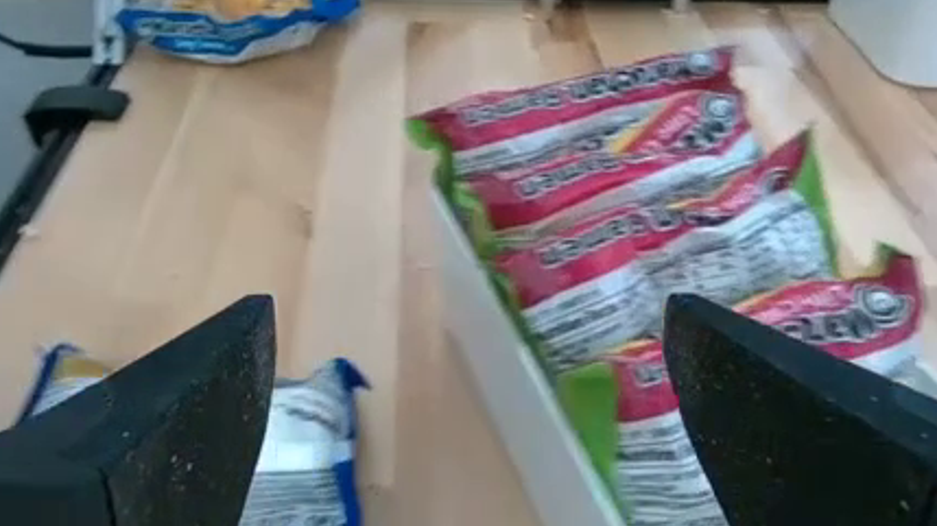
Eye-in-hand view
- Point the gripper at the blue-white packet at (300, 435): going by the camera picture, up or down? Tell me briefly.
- Nudge it down.
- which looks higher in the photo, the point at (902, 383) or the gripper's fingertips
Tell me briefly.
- In the photo, the gripper's fingertips appear higher than the point at (902, 383).
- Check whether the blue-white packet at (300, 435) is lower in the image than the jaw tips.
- Yes.
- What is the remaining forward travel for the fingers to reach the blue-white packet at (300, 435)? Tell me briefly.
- Around 9.6 centimetres to go.
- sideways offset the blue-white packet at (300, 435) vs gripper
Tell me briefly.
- 4.7 centimetres to the left to line up with the blue-white packet at (300, 435).
